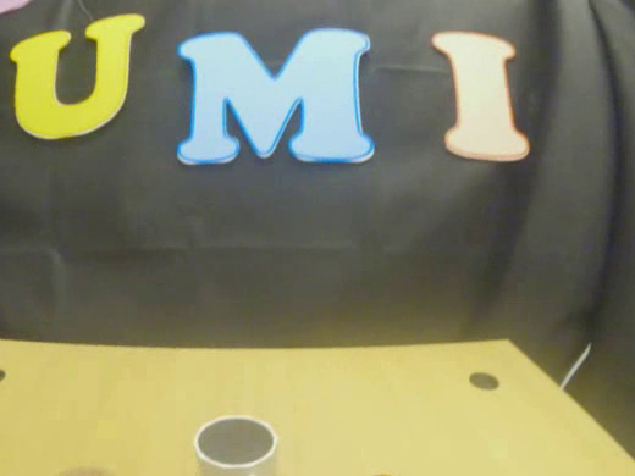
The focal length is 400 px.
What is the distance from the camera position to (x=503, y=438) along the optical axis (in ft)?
1.376

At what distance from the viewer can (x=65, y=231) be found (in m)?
0.686

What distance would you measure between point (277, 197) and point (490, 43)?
58.7 cm

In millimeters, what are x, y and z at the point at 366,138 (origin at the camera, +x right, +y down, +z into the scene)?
(92, -208, 698)

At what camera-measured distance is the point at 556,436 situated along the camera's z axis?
41.3 centimetres

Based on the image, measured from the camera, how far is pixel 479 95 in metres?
0.688

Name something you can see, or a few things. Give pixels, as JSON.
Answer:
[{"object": "white cup", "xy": [236, 460]}]

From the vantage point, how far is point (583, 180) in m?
0.697

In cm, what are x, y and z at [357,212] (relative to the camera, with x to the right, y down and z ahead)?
(7.2, -5.3, 71.3)

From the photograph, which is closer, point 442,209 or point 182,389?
point 182,389

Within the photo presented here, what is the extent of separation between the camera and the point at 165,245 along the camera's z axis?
0.706 metres

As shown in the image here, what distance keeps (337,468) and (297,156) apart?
0.565 metres

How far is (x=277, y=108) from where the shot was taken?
0.684 m

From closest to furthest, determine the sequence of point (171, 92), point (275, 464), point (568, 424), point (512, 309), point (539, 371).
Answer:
point (275, 464) → point (568, 424) → point (539, 371) → point (171, 92) → point (512, 309)

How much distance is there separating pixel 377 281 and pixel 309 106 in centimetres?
38.7

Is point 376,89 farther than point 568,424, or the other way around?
point 376,89

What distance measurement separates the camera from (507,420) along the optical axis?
45.9 centimetres

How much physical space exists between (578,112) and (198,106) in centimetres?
77.3
